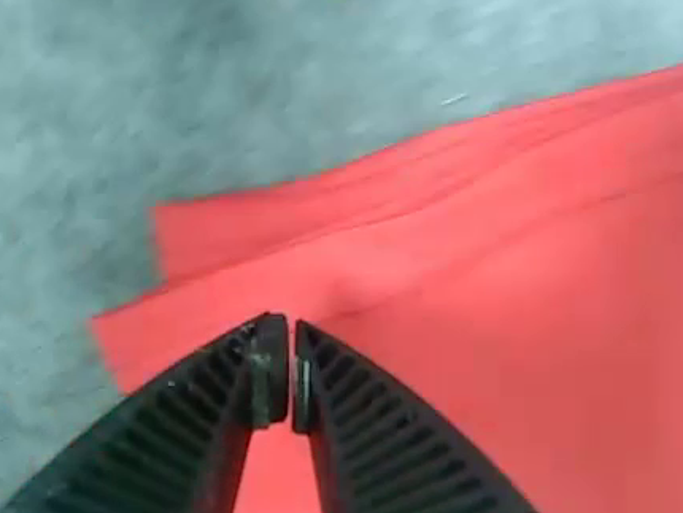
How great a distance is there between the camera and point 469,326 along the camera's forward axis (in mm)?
179

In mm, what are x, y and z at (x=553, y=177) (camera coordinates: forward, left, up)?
(174, -52, 19)

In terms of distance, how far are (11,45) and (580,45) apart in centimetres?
13.2

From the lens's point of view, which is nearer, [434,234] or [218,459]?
[218,459]

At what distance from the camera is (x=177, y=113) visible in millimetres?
167

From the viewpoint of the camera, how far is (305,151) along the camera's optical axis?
172 millimetres

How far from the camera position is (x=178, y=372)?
0.11 meters

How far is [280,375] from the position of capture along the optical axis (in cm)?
12.3

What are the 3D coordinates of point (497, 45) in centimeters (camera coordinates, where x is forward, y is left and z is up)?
(16.9, -3.7, 5.0)

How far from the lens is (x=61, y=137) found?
0.543 feet

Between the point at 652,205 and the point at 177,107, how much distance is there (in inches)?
4.72

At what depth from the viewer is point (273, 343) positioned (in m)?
0.12

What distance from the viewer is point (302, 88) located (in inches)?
6.60

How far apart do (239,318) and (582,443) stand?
0.09m

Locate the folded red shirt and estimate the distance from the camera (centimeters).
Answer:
(544,316), 17.9 centimeters

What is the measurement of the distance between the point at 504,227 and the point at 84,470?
0.374 feet

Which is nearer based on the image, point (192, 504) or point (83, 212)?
point (192, 504)

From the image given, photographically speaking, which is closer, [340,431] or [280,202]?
[340,431]
